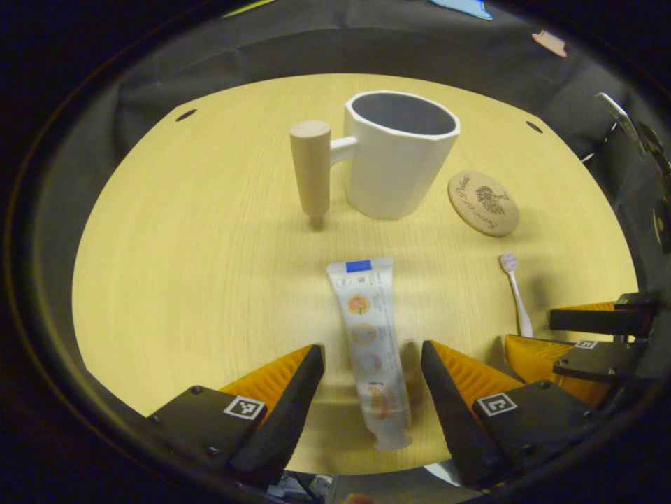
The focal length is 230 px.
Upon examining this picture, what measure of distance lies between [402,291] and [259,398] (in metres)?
0.144

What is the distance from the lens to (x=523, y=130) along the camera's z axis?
1.044 ft

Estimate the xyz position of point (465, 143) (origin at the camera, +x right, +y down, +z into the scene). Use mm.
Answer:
(194, -197, 267)

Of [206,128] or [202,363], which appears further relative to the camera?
[206,128]

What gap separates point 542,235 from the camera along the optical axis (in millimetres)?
197

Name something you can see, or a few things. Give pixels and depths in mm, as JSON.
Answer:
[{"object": "white cup", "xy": [397, 161], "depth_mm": 137}, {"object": "white toothpaste tube", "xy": [370, 343], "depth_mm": 154}, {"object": "round cork coaster", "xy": [484, 203], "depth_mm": 211}, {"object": "toothbrush", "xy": [515, 290], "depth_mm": 167}, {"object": "wooden desktop", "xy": [203, 266], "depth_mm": 199}, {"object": "wooden peg handle", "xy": [311, 166], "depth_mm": 131}]

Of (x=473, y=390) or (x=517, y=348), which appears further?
(x=517, y=348)

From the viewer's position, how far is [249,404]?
0.068 m

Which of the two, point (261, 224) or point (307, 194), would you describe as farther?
point (261, 224)

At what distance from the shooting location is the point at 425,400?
13.8 centimetres

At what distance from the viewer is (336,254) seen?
0.198 m

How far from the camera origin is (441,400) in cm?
8.2

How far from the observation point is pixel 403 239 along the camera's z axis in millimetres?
202

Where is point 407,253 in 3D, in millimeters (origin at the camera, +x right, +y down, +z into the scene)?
(65, 1, 196)

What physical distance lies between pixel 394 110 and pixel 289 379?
24.4 cm

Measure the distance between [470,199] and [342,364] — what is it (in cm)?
23.3

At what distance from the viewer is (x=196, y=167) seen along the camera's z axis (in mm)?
267

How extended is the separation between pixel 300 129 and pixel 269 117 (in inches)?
11.32
